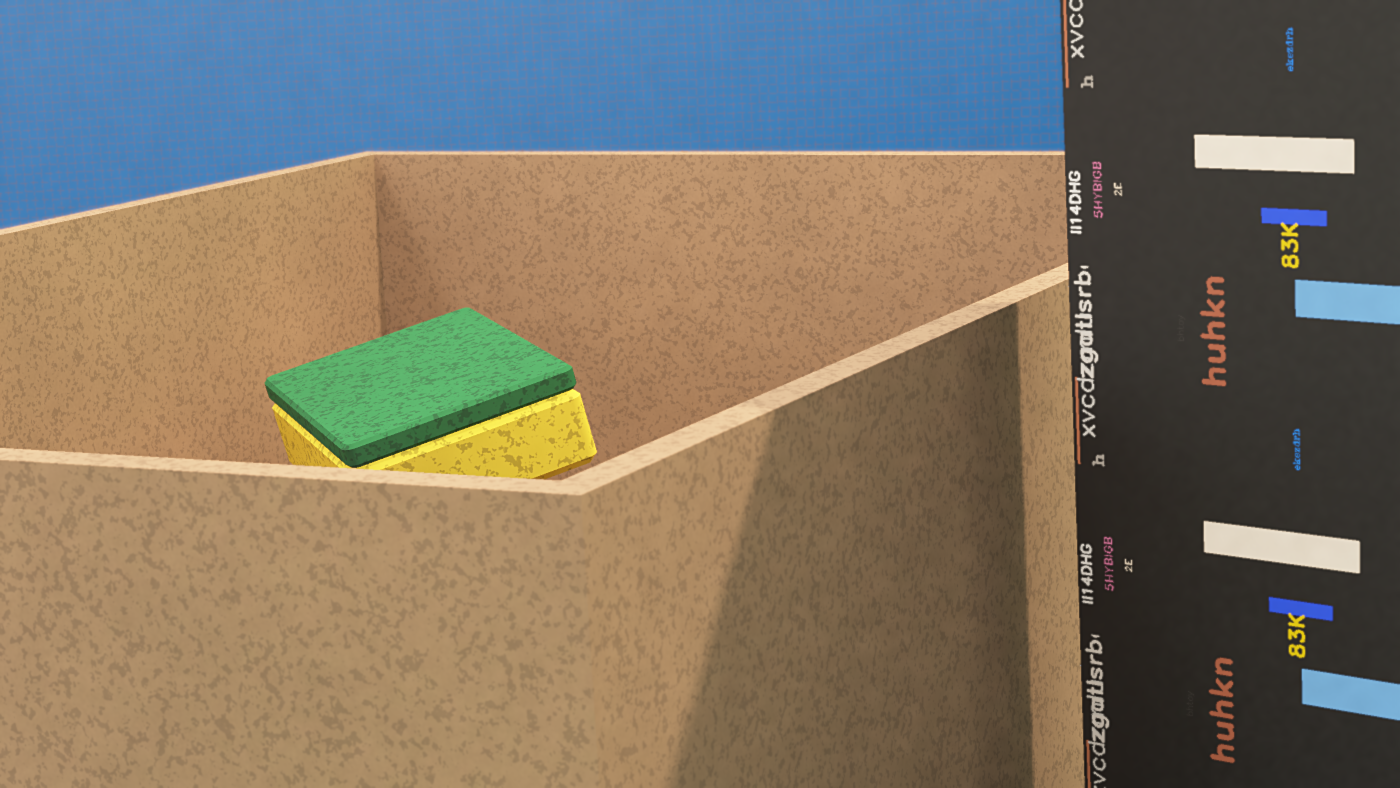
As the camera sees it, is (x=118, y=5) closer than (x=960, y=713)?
No

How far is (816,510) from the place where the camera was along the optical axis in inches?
18.92

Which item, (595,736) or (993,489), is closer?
(595,736)

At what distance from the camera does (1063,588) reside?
0.583 meters

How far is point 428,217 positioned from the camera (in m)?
0.883

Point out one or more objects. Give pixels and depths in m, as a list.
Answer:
- sponge (436, 404): 0.713 m

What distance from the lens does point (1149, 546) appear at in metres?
0.509

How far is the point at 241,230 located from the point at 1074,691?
12.99 inches

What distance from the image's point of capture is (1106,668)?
51.9 cm

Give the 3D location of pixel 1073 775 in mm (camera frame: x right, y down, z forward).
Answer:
(74, 76, 592)

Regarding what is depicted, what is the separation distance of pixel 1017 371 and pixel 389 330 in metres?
0.373

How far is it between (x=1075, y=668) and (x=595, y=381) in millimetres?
301

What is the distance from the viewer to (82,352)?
2.531ft

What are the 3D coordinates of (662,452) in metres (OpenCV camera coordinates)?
(-0.005, 0.009, 0.438)

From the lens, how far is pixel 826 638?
486mm

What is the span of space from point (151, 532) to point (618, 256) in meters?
0.416

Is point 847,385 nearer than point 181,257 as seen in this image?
Yes

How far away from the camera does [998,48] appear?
3879 mm
